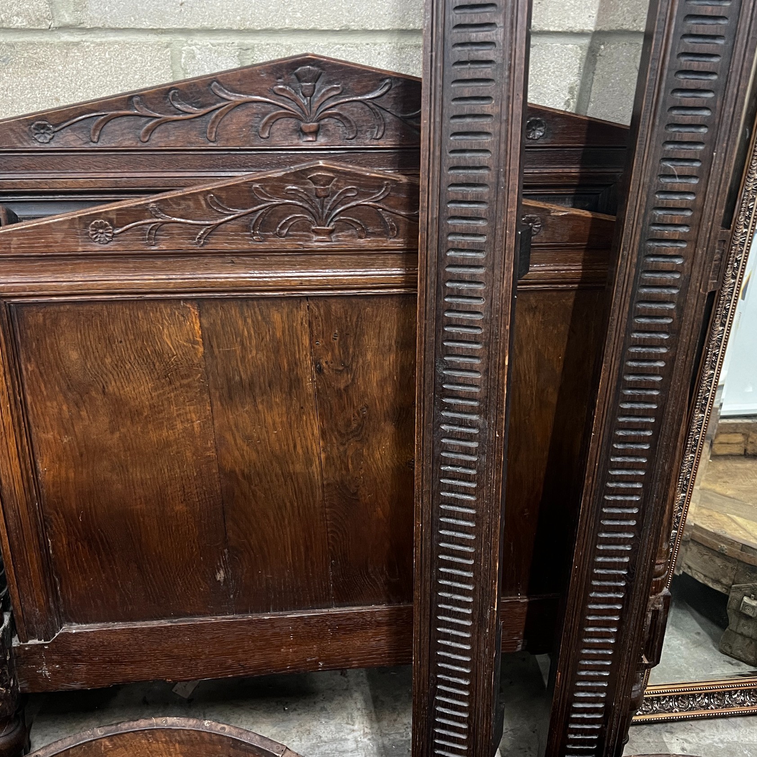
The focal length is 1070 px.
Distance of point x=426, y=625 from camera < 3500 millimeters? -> Yes.
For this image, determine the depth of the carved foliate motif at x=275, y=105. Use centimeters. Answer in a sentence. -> The estimated depth of the carved foliate motif at x=275, y=105 from the camera is 184.0 centimeters.
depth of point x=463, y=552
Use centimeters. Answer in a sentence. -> In this image, the depth of point x=463, y=552 is roughly 179.3 centimeters.
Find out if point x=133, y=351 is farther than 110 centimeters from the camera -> Yes.
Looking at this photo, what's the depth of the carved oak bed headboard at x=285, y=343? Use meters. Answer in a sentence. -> The distance between the lens and the carved oak bed headboard at x=285, y=343 is 1.786 meters.
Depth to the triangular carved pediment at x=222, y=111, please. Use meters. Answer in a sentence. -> The triangular carved pediment at x=222, y=111 appears at a camera distance of 1.833 meters.
